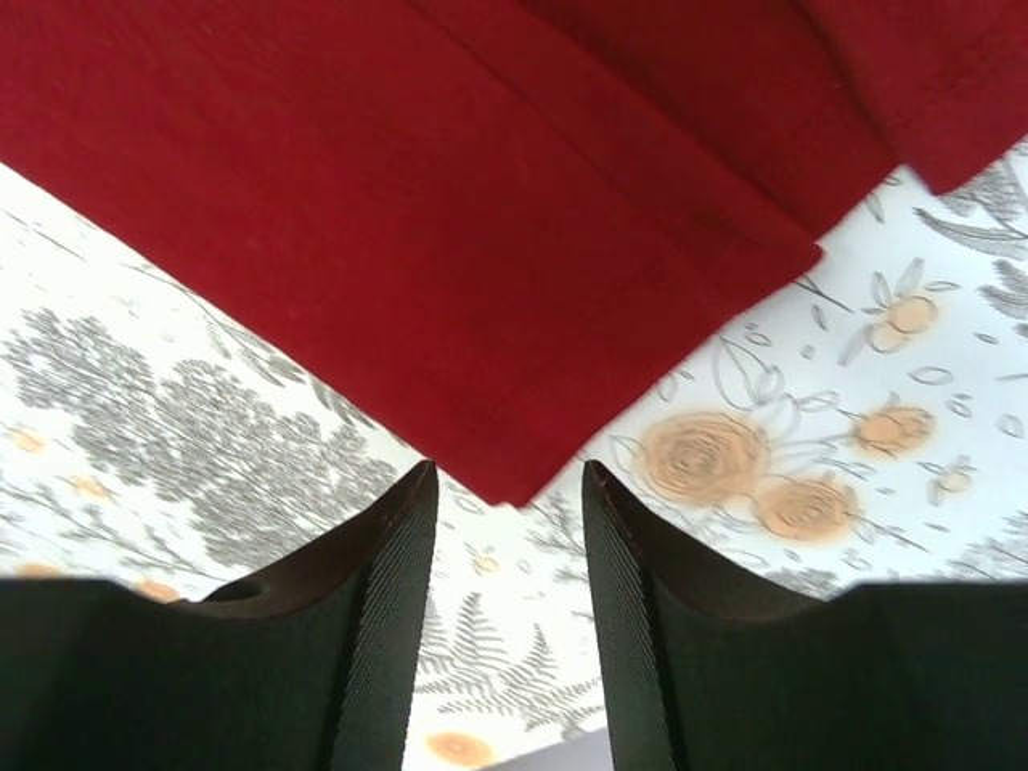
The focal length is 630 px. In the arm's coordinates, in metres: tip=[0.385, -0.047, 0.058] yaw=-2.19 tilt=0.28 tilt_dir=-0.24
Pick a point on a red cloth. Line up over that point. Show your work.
Red cloth: at (487, 209)
Spot straight below the gripper: (526, 372)
Gap right in the picture ≈ -0.011 m
Gap up in the picture ≈ 0.048 m
Picture right, in the arm's axes = (cos(yaw), sin(yaw)) = (cos(-2.19), sin(-2.19)) = (-0.580, -0.814)
Picture up, in the arm's axes = (-sin(yaw), cos(yaw)) = (0.814, -0.580)
Move = gap right × picture right + gap up × picture up = -0.011 × (-0.580, -0.814) + 0.048 × (0.814, -0.580) = (0.045, -0.019) m
Goal = tip + move = (0.385, -0.047) + (0.045, -0.019) = (0.430, -0.066) m
Distance to move = √(0.045² + (-0.019)²) = 0.049 m
Lined up to begin with (within 0.02 m)? 0.049 ≥ 0.02, so no
